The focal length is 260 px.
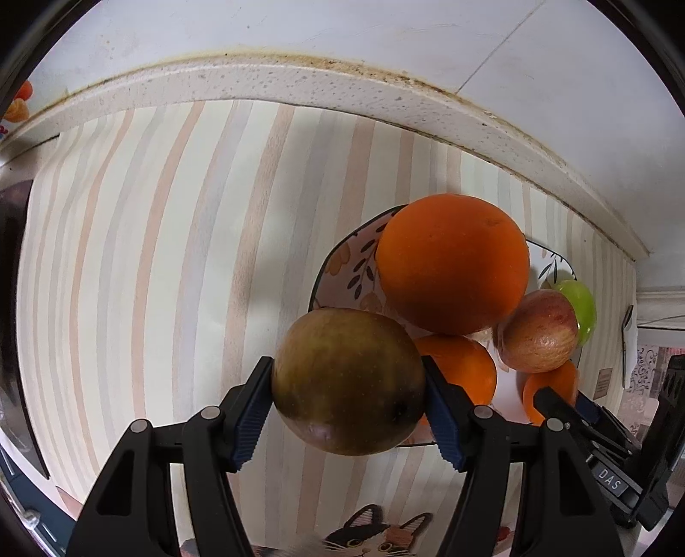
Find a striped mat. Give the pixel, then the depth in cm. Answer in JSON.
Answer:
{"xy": [171, 257], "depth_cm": 15.3}

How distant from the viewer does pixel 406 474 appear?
0.591 ft

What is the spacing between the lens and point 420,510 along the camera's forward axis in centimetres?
18.3

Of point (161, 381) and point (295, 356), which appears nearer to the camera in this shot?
point (295, 356)

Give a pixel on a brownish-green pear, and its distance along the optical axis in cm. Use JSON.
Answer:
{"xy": [348, 379], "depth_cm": 8.2}

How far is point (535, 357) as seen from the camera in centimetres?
13.8

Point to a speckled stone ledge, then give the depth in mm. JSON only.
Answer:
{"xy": [300, 82], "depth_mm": 143}

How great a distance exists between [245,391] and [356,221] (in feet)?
0.432

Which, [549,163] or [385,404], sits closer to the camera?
[385,404]

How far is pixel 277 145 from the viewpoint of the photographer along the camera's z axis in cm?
16.7

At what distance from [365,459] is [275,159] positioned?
0.234 metres

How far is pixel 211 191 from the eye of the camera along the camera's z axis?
0.158m

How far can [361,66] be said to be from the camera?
13.4 centimetres

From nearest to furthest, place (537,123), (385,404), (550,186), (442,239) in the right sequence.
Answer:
(385,404) < (442,239) < (537,123) < (550,186)

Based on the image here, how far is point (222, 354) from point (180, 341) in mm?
33

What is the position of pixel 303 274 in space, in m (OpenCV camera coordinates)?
(-0.027, -0.011, 0.169)

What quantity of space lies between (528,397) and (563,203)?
9.02 inches

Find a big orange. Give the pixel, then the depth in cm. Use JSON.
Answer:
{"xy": [453, 262], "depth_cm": 10.6}

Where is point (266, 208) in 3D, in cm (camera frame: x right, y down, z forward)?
(-5.3, -5.6, 16.5)

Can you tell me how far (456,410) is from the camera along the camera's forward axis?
7.3 cm

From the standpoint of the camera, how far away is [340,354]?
0.085 meters

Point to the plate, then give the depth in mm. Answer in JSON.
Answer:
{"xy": [343, 266], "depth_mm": 150}
